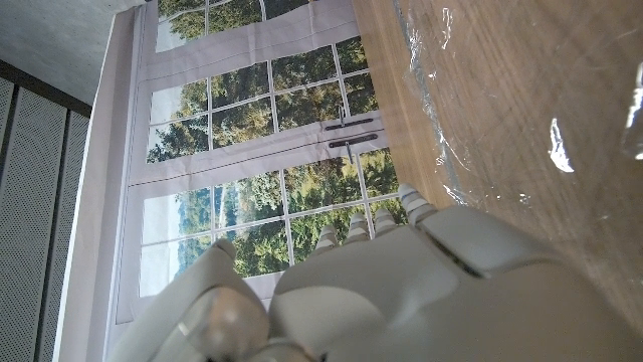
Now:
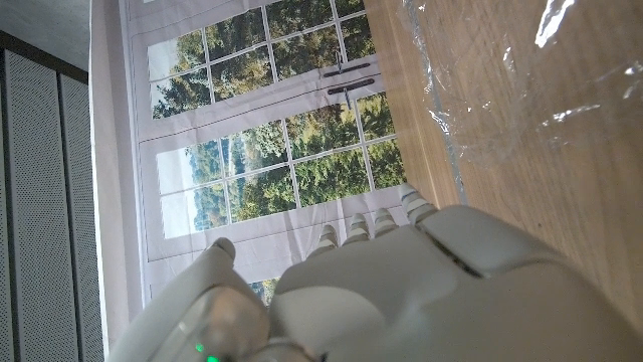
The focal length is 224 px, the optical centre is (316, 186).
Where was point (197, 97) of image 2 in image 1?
[195, 143]
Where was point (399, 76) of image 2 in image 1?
[403, 133]
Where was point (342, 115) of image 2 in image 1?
[343, 169]
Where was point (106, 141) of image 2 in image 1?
[95, 182]
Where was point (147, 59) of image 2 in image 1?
[150, 104]
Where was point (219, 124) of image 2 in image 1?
[214, 171]
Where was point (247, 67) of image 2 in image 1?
[249, 117]
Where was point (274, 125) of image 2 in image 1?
[272, 175]
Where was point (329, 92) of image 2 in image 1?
[330, 145]
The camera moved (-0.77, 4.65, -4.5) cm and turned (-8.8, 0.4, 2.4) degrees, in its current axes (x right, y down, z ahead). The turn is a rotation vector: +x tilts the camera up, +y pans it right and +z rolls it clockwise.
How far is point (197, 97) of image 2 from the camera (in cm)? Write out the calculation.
Match in image 1: (195, 143)
Lens distortion: small, but non-square pixels can throw off triangulation
Depth by eye ≈ 67.0 cm
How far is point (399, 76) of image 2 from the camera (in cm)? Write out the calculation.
Match in image 1: (403, 133)
Lens distortion: small, but non-square pixels can throw off triangulation
Depth by eye ≈ 44.8 cm
